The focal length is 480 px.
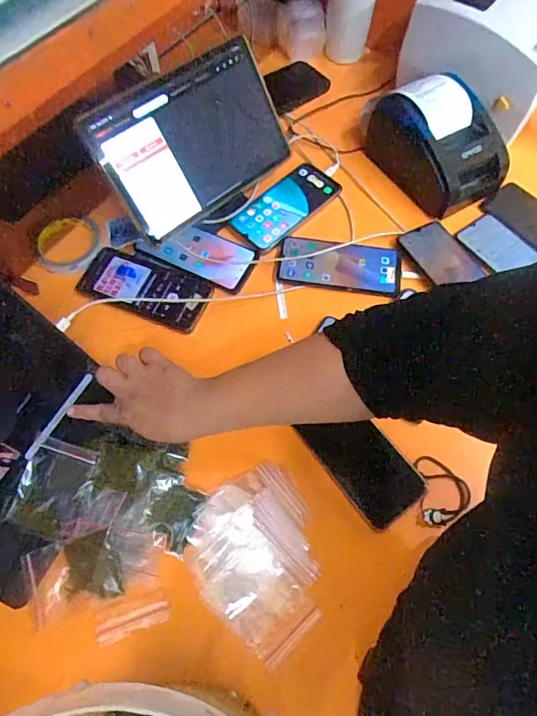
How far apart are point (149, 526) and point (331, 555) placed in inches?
7.54

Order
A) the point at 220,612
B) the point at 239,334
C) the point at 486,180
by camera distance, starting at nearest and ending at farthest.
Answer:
1. the point at 220,612
2. the point at 239,334
3. the point at 486,180

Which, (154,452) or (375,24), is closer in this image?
(154,452)

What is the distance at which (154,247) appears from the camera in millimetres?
649

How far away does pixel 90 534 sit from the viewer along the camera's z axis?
0.49 m

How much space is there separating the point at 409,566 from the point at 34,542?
0.38 metres

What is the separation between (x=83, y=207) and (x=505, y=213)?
2.095 ft

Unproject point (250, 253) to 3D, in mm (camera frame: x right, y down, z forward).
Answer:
(-25, -143, 651)

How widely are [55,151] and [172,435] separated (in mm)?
380

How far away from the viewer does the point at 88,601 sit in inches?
18.65

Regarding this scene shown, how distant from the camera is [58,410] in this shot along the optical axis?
0.53 meters

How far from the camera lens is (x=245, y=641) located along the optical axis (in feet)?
1.52

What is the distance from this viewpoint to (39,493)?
507 mm

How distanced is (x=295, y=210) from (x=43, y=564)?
535mm

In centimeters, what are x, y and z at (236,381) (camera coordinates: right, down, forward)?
(-3.1, 2.3, 46.6)

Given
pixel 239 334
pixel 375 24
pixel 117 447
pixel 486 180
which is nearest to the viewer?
pixel 117 447

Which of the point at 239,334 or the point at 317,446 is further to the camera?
the point at 239,334

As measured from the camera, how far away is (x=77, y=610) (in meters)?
0.47

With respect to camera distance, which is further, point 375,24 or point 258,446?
point 375,24

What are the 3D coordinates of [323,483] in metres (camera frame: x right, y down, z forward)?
(0.060, 0.137, 0.522)

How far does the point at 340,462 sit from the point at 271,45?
76.1 cm

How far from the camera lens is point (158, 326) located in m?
0.61

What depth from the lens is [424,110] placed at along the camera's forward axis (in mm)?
674
